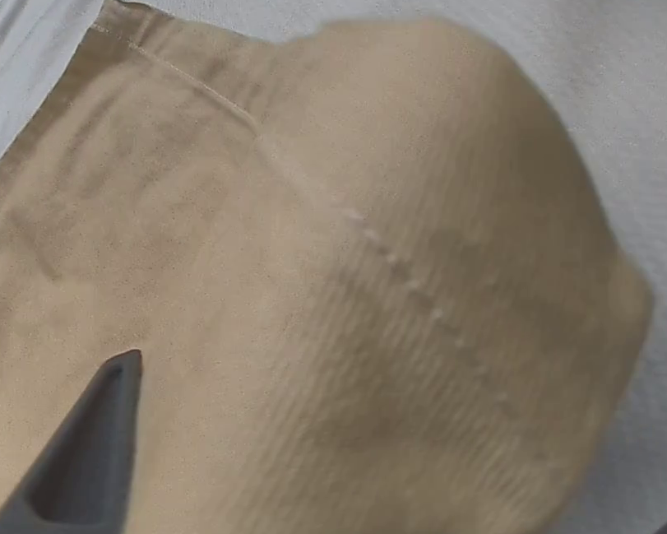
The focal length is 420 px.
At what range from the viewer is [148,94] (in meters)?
0.130

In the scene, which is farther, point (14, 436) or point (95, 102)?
point (95, 102)

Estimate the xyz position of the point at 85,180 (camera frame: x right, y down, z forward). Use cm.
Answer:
(-8.7, -2.8, 13.3)

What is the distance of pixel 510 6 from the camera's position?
8.6 cm

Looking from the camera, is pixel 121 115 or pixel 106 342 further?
pixel 121 115

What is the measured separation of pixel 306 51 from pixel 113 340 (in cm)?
9.6

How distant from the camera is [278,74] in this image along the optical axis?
106 millimetres

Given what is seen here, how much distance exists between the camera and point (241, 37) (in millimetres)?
119

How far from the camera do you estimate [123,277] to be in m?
0.116

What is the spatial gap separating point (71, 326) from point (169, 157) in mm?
63

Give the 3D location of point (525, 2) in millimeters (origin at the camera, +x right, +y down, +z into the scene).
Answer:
(46, -52, 85)

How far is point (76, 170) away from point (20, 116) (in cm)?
15.1

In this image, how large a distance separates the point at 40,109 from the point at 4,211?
5.2 cm

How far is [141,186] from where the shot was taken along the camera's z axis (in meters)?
0.121

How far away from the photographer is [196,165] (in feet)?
0.375

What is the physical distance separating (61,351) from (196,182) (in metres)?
0.071

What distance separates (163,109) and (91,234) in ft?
0.162

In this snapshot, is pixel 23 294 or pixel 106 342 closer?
pixel 106 342

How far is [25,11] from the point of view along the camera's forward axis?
0.972 ft

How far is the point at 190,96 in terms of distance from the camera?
0.397 ft

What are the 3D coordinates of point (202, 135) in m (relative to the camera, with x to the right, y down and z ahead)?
(-0.036, -0.037, 0.116)
